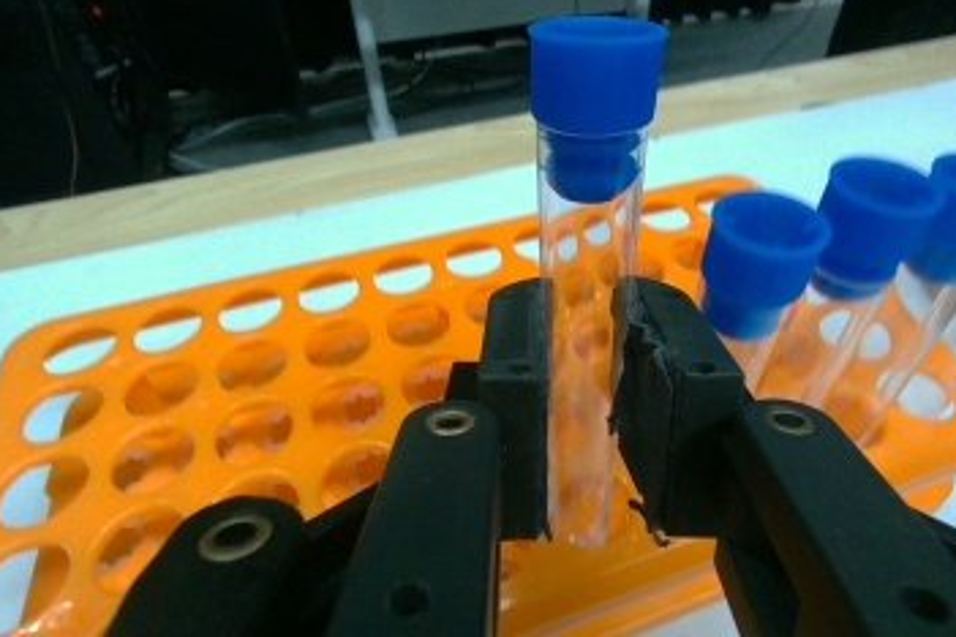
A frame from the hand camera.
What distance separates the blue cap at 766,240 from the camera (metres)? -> Somewhere near 0.082 m.
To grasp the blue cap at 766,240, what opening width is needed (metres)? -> I'd say 0.015 m.
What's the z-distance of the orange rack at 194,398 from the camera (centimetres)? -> The camera is 14.9 cm from the orange rack at 194,398.
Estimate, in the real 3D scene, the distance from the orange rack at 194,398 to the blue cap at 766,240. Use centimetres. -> ~13.9 cm
